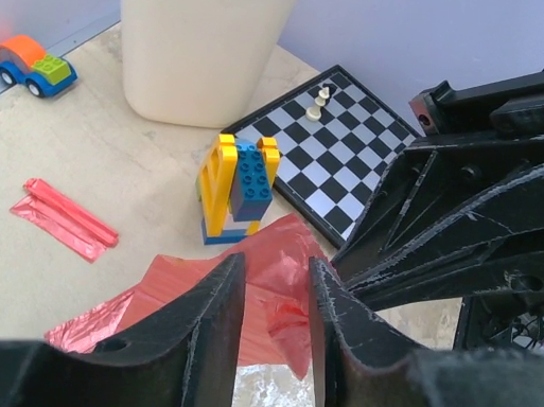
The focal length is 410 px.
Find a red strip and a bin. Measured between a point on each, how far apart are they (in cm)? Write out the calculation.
Red strip: pixel (45, 208), depth ≈ 48.0 cm
Bin: pixel (208, 2), depth ≈ 43.8 cm
Offset across the image ≈ 29.8 cm
Depth offset = 48.0 − 43.8 = 4.2 cm
Distance = √(offset across the image² + depth offset²) = √(29.8² + 4.2²) = 30.1 cm
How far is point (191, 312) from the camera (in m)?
0.09
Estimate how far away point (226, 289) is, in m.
0.11
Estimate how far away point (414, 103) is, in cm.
17.9
